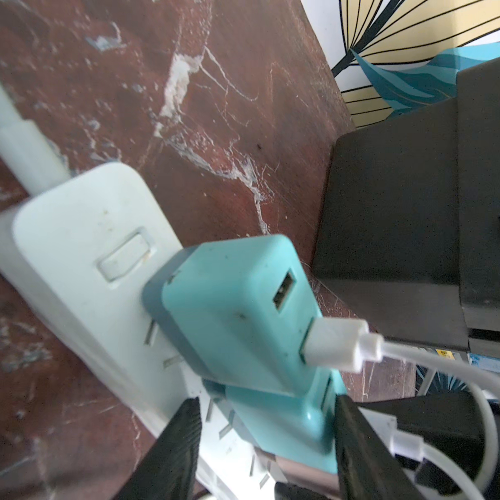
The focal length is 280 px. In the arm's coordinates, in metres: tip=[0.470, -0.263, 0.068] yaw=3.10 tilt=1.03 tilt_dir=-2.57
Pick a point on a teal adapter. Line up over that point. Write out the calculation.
Teal adapter: at (230, 303)
Where the gripper would land: (264, 407)
Error right in the image ≈ -0.030 m
Error up in the image ≈ 0.038 m
Image right, in the arm's axes = (cos(yaw), sin(yaw)) = (cos(3.10), sin(3.10)) = (-0.999, 0.042)
Image up, in the arm's axes = (-sin(yaw), cos(yaw)) = (-0.042, -0.999)
Move = error right · image right + error up · image up = -0.030 · (-0.999, 0.042) + 0.038 · (-0.042, -0.999) = (0.028, -0.039) m
New position = tip + move = (0.470, -0.263) + (0.028, -0.039) = (0.498, -0.302) m
Length of the move = √(0.028² + (-0.039)²) = 0.048 m
Lined up before moving (within 0.02 m)? 0.048 ≥ 0.02, so no
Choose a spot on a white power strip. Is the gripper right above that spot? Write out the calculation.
White power strip: at (80, 245)
Where the gripper would land: (264, 407)
Error right in the image ≈ -0.049 m
Error up in the image ≈ 0.051 m
Image right, in the arm's axes = (cos(yaw), sin(yaw)) = (cos(3.10), sin(3.10)) = (-0.999, 0.042)
Image up, in the arm's axes = (-sin(yaw), cos(yaw)) = (-0.042, -0.999)
Move = error right · image right + error up · image up = -0.049 · (-0.999, 0.042) + 0.051 · (-0.042, -0.999) = (0.047, -0.053) m
New position = tip + move = (0.470, -0.263) + (0.047, -0.053) = (0.517, -0.316) m
Length of the move = √(0.047² + (-0.053)²) = 0.071 m
Lined up (within 0.02 m)? 0.071 ≥ 0.02, so no
